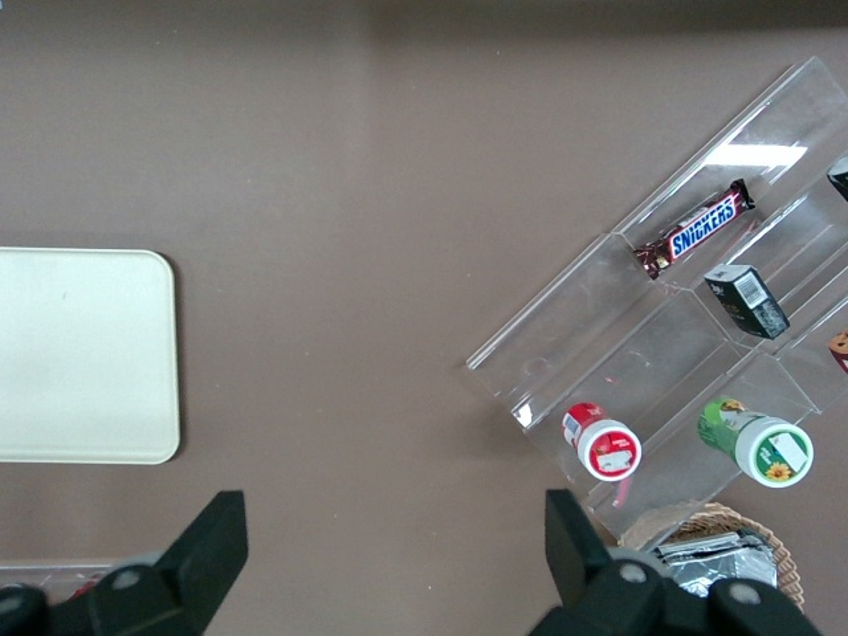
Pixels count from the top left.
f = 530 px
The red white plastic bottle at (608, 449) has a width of 4.7 cm.
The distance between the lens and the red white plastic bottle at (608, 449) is 45.1 cm.
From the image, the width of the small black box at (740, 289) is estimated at 4.0 cm.
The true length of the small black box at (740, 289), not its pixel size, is 8.0 cm.
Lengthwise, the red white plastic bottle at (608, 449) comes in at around 7.7 cm.
